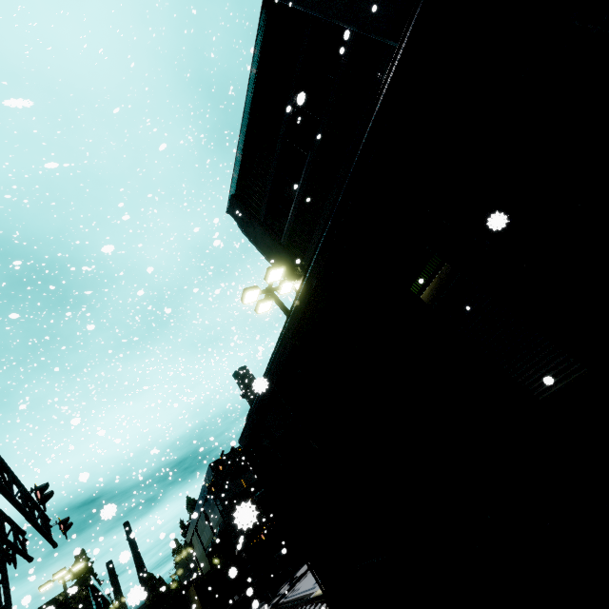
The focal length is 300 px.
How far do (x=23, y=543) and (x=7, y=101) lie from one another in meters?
17.6

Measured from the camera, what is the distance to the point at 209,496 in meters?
31.4

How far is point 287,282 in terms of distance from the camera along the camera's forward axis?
508 inches

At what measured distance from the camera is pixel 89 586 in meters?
27.9

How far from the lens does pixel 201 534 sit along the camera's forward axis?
38.9 metres

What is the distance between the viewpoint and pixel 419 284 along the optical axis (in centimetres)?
858

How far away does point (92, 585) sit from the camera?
28.3 meters

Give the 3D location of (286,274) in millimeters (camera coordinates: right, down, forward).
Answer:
(-730, -1244, 12633)

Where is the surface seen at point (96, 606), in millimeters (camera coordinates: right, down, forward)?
(-22661, 32928, 33188)

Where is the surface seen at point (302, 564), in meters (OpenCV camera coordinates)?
(-0.20, 21.41, 25.05)

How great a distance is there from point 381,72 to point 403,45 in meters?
6.93

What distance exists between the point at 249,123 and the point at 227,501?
26823 millimetres

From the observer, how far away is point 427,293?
8445mm

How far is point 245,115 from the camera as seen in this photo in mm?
12312

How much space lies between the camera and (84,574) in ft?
147

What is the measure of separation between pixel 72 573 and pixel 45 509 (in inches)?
2069
